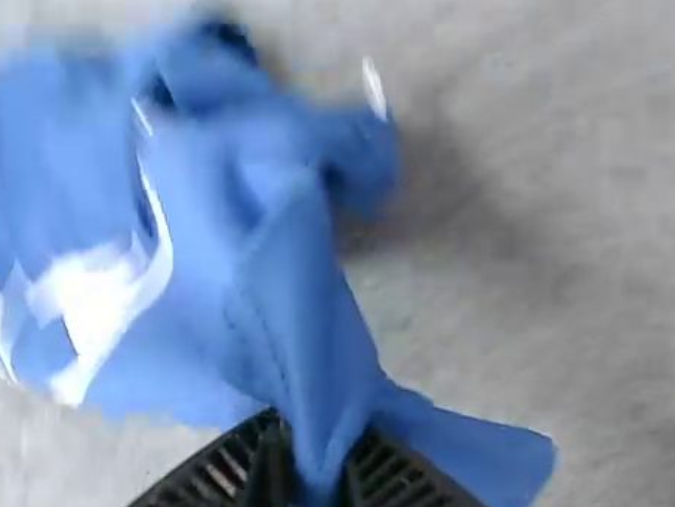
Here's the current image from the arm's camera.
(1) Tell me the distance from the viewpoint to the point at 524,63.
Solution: It's roughly 27.3 centimetres from the lens.
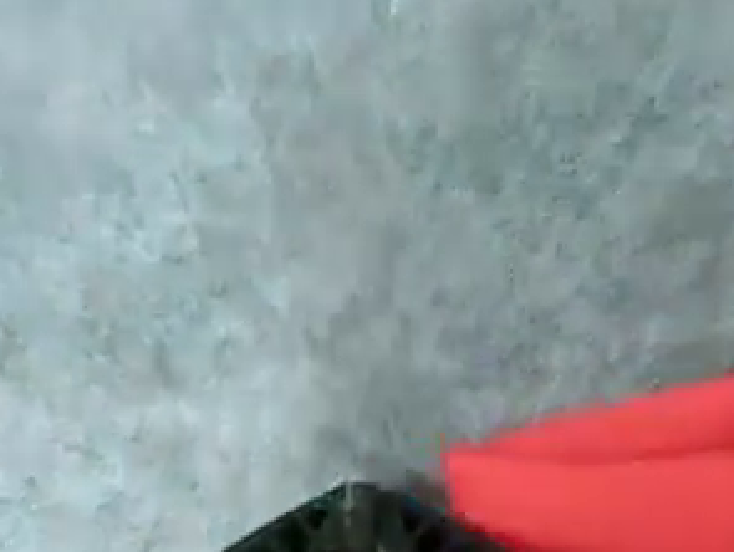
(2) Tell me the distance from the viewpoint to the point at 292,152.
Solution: It's roughly 11.6 centimetres from the lens.
